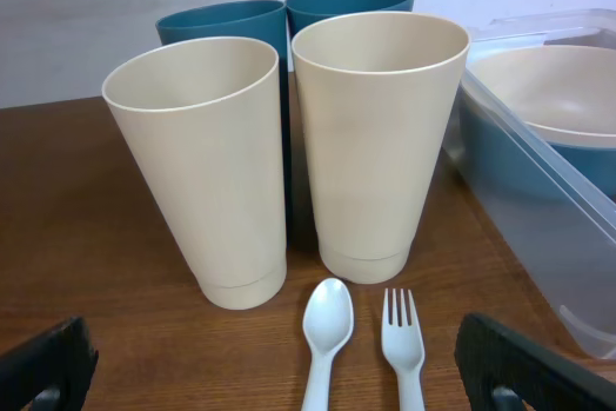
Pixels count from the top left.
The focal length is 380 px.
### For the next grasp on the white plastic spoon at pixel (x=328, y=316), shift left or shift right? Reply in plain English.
To line up with the white plastic spoon at pixel (x=328, y=316), the gripper must shift right.

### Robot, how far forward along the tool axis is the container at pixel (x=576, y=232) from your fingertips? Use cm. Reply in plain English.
For the fingertips to be even with the container at pixel (x=576, y=232), the arm must advance 10.8 cm.

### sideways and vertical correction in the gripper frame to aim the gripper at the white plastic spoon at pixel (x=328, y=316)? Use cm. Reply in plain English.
To center the white plastic spoon at pixel (x=328, y=316) on the tool axis, the gripper moves 3.4 cm to the right and 11.1 cm down.

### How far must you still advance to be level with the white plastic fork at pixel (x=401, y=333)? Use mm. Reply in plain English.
To be level with the white plastic fork at pixel (x=401, y=333), the gripper must still advance 112 mm.

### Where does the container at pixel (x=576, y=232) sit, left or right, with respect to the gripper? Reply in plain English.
The side of the gripper that the container at pixel (x=576, y=232) is on is the right.

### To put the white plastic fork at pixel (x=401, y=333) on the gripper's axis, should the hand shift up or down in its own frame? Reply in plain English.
In the end effector's frame, the vertical direction toward the white plastic fork at pixel (x=401, y=333) is down.

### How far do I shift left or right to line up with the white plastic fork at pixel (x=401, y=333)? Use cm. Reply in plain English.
The TCP must translate sideways to align with the white plastic fork at pixel (x=401, y=333), by 7.9 cm to the right.

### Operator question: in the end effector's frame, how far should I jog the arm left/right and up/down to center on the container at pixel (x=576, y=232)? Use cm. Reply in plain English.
The in-plane displacement from the gripper axis to the container at pixel (x=576, y=232) amounts to 16.3 cm to the right and 3.5 cm down.

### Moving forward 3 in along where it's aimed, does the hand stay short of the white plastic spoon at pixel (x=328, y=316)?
yes

